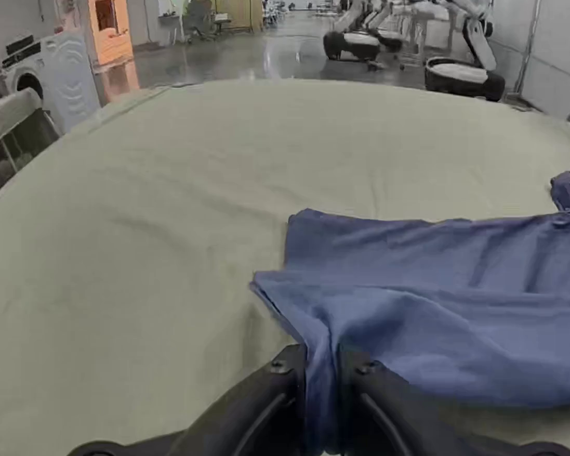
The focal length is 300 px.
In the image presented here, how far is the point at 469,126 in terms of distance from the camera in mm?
638

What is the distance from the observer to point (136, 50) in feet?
18.043

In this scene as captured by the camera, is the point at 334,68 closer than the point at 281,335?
No

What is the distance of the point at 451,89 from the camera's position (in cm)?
201.5

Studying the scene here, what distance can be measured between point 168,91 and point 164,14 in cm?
621.2

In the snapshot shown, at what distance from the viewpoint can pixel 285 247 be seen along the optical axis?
34.3 cm

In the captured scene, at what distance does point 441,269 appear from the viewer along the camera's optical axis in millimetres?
284

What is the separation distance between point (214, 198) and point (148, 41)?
710.5 centimetres

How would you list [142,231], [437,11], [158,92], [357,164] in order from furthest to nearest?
[437,11] → [158,92] → [357,164] → [142,231]

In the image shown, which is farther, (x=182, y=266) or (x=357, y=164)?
(x=357, y=164)

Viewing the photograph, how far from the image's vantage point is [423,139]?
562 mm

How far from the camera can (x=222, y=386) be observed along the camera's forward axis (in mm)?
227

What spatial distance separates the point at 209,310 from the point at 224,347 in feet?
0.144

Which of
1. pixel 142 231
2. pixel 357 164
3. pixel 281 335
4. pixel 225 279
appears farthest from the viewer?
pixel 357 164

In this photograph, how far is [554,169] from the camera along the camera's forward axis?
0.478m

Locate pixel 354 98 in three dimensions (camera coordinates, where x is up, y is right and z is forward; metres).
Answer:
(0.372, 0.192, 0.776)

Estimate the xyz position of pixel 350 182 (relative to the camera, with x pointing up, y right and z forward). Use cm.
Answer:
(7.0, 10.0, 44.2)

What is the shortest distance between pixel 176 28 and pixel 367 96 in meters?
6.665

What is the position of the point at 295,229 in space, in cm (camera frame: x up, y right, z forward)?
(-0.2, 1.2, 35.0)

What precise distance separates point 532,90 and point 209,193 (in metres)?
3.524

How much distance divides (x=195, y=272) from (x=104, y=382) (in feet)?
0.509

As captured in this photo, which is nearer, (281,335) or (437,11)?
(281,335)

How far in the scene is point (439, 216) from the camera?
0.372 meters
